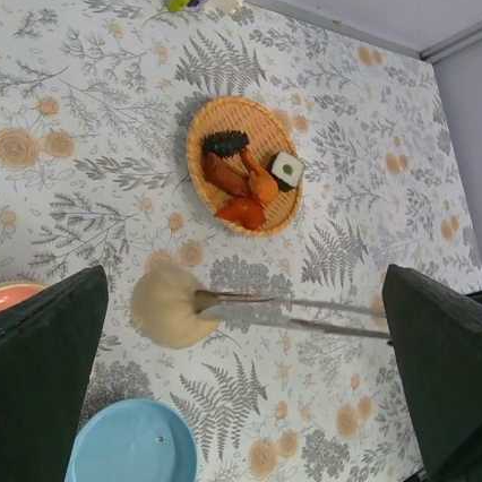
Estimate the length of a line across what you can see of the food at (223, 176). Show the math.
True size ≈ 7.0 cm
Edge pixels: (203, 161), (249, 196)
Size in the image = √((249 − 203)² + (196 − 161)²) = 58 px
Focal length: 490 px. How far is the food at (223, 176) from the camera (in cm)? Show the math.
Depth = focal length × true size / size in the image = 490 × 7.0 / 58 = 59.1 cm
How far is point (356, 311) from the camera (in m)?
0.69
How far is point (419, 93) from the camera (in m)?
0.97
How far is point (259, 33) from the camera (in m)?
0.70
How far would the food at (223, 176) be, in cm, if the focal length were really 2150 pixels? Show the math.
Depth = focal length × true size / size in the image = 2150 × 7.0 / 58 = 259.5 cm
